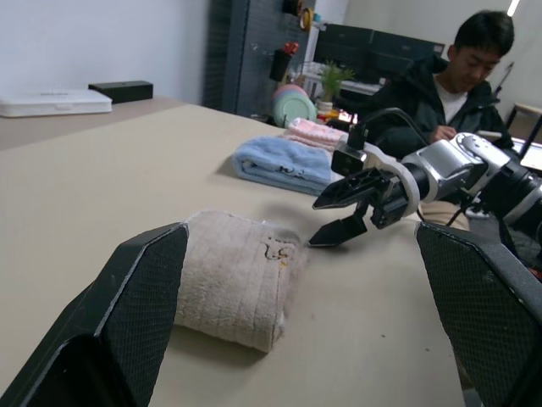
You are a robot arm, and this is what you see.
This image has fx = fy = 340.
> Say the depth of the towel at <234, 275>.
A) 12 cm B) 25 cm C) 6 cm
B
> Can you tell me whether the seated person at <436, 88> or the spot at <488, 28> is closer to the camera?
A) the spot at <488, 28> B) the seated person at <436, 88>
A
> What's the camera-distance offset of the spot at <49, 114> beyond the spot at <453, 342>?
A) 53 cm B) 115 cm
A
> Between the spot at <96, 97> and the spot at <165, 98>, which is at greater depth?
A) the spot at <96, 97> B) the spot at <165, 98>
B
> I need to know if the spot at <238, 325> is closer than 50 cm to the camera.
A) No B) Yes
B
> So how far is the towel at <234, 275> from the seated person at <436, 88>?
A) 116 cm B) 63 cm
A
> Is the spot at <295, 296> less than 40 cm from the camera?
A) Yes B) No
A
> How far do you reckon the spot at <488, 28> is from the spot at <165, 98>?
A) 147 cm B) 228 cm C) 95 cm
C
